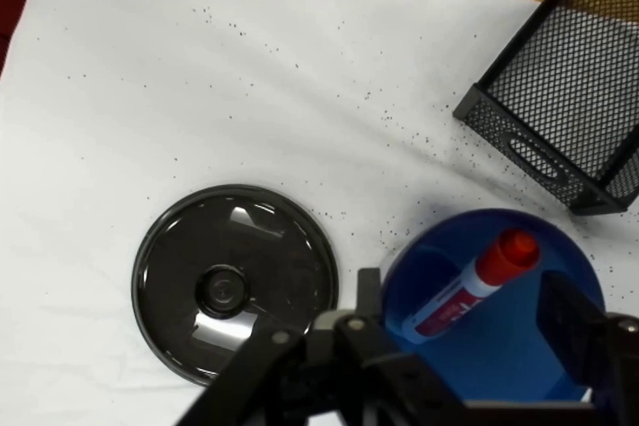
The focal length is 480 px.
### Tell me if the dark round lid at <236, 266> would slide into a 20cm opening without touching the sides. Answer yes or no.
Yes.

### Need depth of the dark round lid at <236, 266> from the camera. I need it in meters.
That's 0.28m.

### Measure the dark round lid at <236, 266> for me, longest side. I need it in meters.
Approximately 0.12m.

